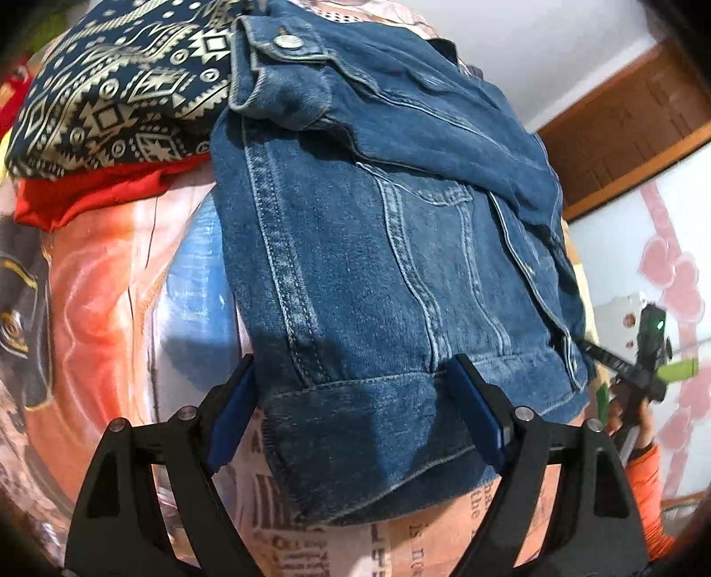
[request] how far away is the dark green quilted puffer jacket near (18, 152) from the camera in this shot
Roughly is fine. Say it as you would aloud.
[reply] not in the image
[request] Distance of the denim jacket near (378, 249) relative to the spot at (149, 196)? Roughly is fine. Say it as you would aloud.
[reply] eighteen centimetres
